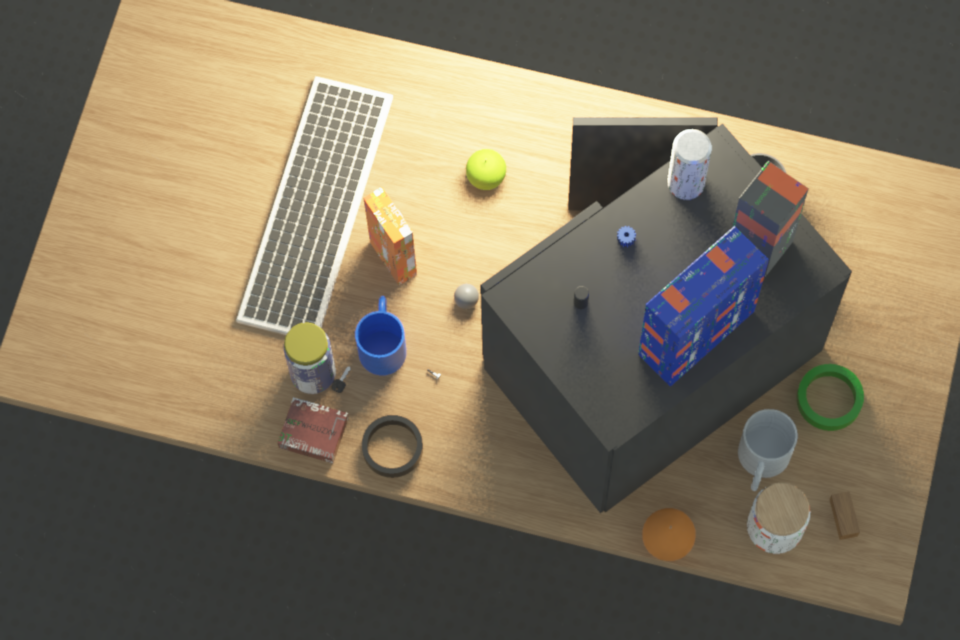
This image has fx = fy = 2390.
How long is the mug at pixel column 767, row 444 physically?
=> Approximately 0.11 m.
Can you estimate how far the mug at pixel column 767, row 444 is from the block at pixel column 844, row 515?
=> Approximately 0.16 m.
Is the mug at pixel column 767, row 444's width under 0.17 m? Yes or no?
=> Yes.
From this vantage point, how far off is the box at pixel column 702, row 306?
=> Approximately 3.17 m.
